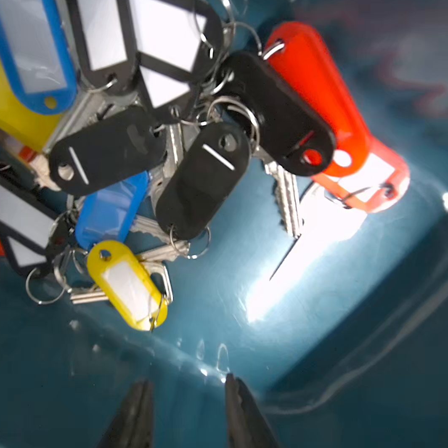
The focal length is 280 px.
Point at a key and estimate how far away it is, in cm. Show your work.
Position in the image: (125, 146)
Opposite edges: (52, 179), (153, 131)
Apparent size = sqrt((153 - 52)**2 + (179 - 131)**2) = 112 px
Actual size ~ 4.4 cm
Depth = focal length * actual size / apparent size = 280 * 4.4 / 112 = 11.0 cm
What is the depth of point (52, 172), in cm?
11.2
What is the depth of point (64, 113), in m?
0.107
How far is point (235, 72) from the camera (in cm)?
9.4
